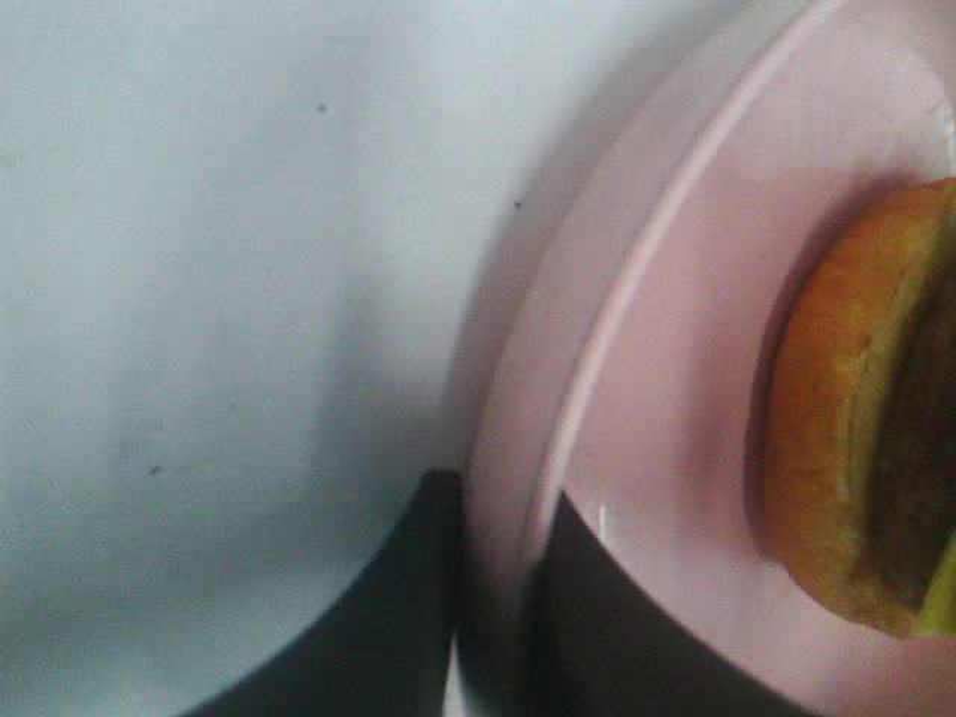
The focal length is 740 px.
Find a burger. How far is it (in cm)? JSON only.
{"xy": [867, 450], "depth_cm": 13.9}
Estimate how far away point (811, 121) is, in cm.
13.8
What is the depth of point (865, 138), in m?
0.15
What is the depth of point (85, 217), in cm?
8.2
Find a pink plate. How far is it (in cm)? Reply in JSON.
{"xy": [657, 360], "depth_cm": 13.1}
